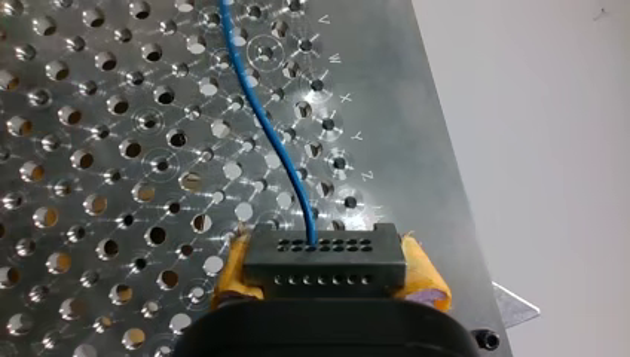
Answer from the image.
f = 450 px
what depth is the black connector at pixel [324, 256] at
(Unit: centimetres) Leave out the unit.
11.0
Depth to the surface at [324, 284], please. (Unit: centimetres) Leave out the unit.
10.9
What's the depth of the surface at [280, 189] in this frame in centimetres? Leave out the unit.
21.1
I want the one farther from the camera, the surface at [608, 42] or the surface at [30, 70].
surface at [608, 42]
what is distance of the surface at [182, 136] to the camera
(Unit: centimetres) Leave out the unit.
20.4
Check: the surface at [134, 42] nearer than 37cm to camera? Answer yes or no.
Yes.
